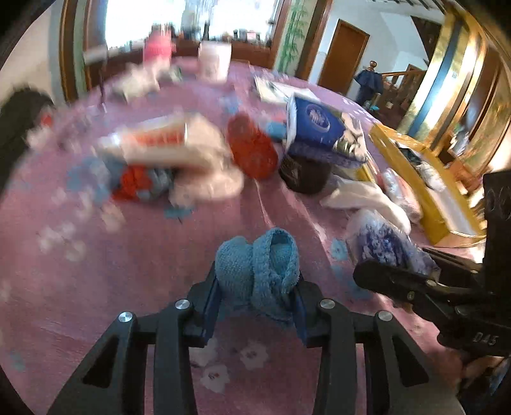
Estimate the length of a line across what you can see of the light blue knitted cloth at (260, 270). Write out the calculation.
True span ≈ 4.2 cm
Edge pixels: (215, 263), (298, 277)
Span in pixels = √((298 - 215)² + (277 - 263)²) = 84 px
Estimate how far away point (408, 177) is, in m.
0.257
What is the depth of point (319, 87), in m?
0.594
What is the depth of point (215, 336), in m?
0.106
